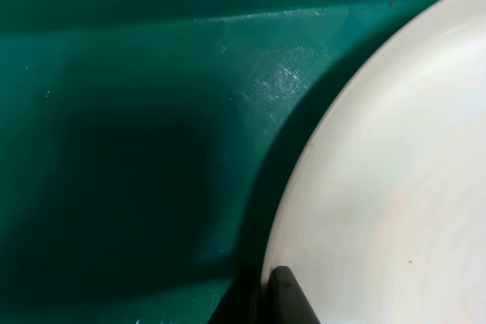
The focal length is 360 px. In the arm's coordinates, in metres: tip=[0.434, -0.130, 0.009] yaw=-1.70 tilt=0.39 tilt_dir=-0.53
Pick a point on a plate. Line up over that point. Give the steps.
Plate: pixel (445, 236)
Where the gripper would land: (253, 260)
Offset right in the image ≈ 0.063 m
Offset up in the image ≈ 0.005 m
Image right, in the arm's axes = (cos(yaw), sin(yaw)) = (cos(-1.70), sin(-1.70)) = (-0.129, -0.992)
Image up, in the arm's axes = (-sin(yaw), cos(yaw)) = (0.992, -0.129)
Move = offset right × image right + offset up × image up = 0.063 × (-0.129, -0.992) + 0.005 × (0.992, -0.129) = (-0.003, -0.063) m
Target = tip + move = (0.434, -0.130) + (-0.003, -0.063) = (0.431, -0.193) m
Distance to move = √((-0.003)² + (-0.063)²) = 0.063 m
Lined up before moving (within 0.02 m)? 0.063 ≥ 0.02, so no
